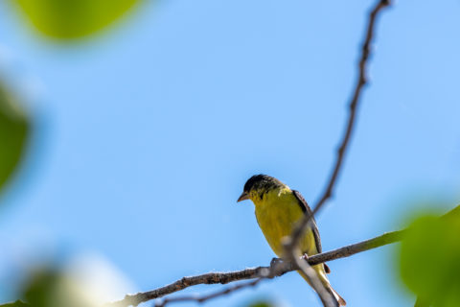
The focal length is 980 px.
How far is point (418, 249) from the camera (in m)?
0.256
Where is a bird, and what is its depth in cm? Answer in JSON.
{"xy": [283, 224], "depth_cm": 61.1}
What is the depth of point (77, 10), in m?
0.254
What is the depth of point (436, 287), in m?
0.256
